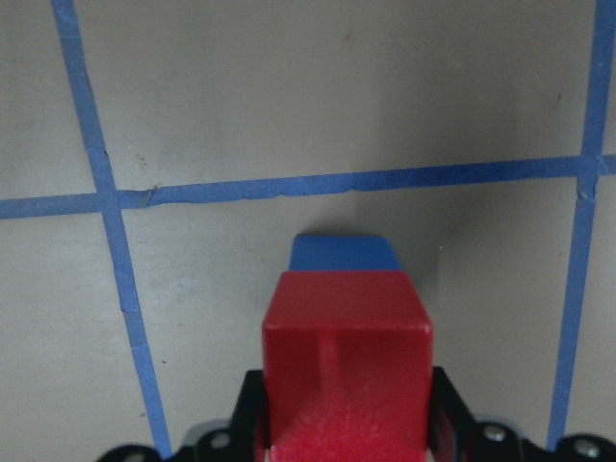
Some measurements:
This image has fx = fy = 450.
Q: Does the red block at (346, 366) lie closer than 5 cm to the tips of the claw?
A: yes
